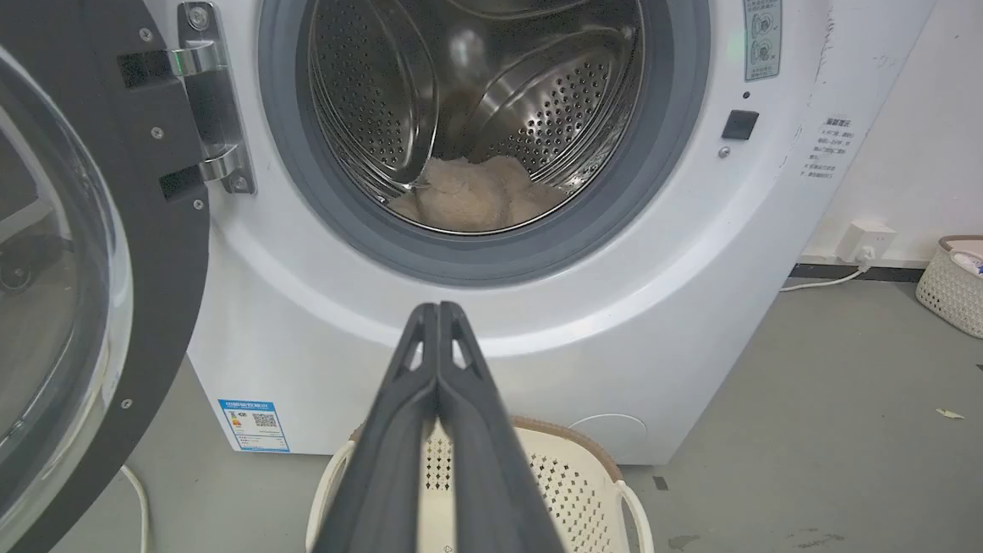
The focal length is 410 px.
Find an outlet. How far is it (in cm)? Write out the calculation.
Pixel: (866, 233)
Edges: (854, 262), (876, 223)
Size in pixels = √((876 − 854)² + (262 − 223)²) = 45 px
Actual size ≈ 10.0 cm
Distance from the camera = focal length × actual size ÷ size in pixels = 410 × 10.0 ÷ 45 = 91.1 cm
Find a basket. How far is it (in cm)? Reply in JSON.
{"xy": [584, 489], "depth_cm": 46.8}
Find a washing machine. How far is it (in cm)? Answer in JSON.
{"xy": [174, 146], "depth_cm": 27.9}
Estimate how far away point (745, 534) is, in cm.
52.4
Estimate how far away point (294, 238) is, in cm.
39.1
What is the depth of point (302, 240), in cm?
39.2
